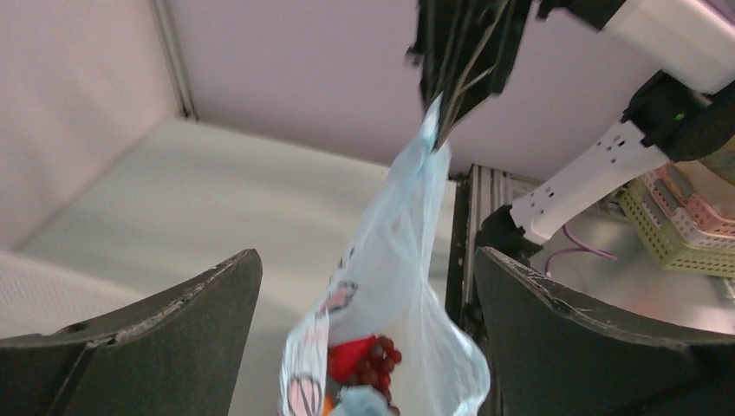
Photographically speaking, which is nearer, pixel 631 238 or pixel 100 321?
pixel 100 321

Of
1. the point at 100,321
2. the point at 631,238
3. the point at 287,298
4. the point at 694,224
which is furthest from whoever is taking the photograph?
the point at 631,238

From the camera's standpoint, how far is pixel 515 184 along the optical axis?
33.83 inches

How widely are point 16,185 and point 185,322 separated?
2.384 ft

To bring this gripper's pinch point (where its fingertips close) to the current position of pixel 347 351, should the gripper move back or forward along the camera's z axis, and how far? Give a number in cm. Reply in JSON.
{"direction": "forward", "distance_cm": 33.4}

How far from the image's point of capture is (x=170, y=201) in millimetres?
708

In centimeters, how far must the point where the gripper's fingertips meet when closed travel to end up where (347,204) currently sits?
61.0

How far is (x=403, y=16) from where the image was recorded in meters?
0.698

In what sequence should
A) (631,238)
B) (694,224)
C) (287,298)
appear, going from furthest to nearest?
(631,238)
(694,224)
(287,298)

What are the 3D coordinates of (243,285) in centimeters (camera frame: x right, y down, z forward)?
(-4.3, 2.6, 12.7)

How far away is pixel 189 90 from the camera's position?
3.002ft

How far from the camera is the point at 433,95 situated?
9.07 inches

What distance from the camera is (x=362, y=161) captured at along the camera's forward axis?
855 mm

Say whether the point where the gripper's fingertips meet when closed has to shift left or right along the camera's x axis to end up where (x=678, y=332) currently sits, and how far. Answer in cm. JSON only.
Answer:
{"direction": "right", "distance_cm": 5.5}

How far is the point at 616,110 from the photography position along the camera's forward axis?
73.3 cm

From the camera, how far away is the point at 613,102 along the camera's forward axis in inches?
28.48

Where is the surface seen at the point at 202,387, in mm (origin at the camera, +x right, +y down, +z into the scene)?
(-44, 47, 96)

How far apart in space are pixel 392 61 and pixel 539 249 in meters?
0.466

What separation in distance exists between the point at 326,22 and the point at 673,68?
58.2cm

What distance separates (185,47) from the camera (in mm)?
838

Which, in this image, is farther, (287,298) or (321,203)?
(321,203)

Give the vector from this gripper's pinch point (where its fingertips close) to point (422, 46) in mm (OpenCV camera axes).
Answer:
(40, -138, 123)

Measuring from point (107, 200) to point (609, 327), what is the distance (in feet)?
2.705

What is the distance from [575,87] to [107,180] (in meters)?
0.930

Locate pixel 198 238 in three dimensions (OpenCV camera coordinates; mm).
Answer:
(-303, 53, 658)

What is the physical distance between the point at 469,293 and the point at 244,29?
69.5 cm

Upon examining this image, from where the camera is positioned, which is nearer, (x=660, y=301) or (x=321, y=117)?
(x=660, y=301)
